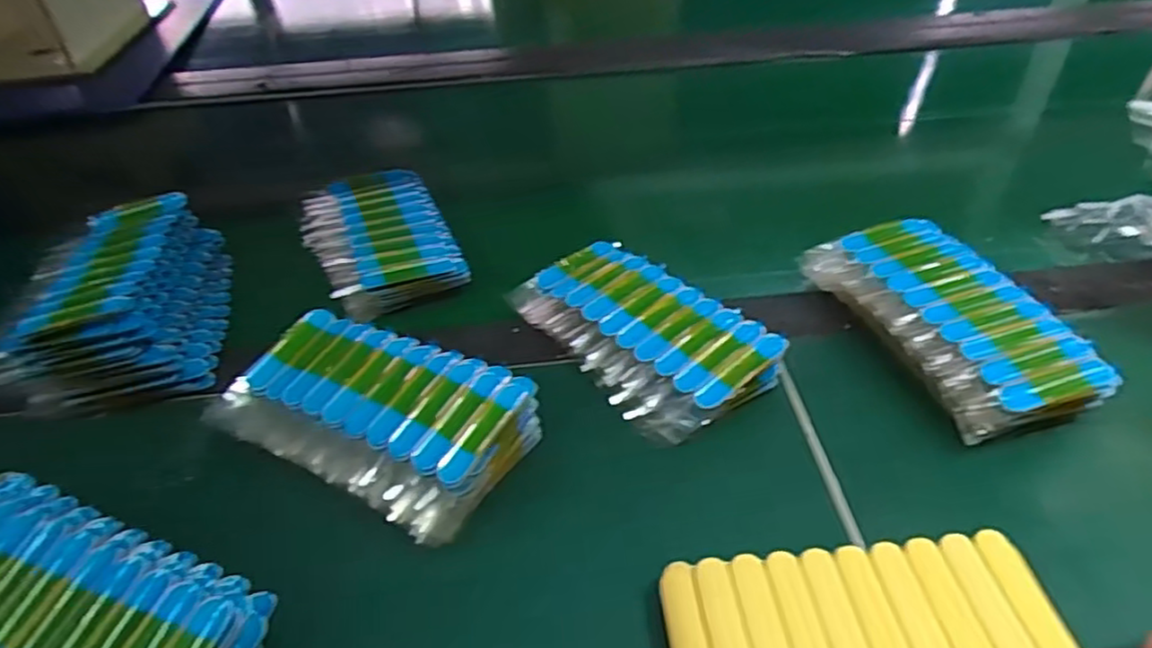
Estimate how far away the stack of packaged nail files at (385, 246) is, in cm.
51.7
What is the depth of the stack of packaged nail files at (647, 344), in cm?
41.9
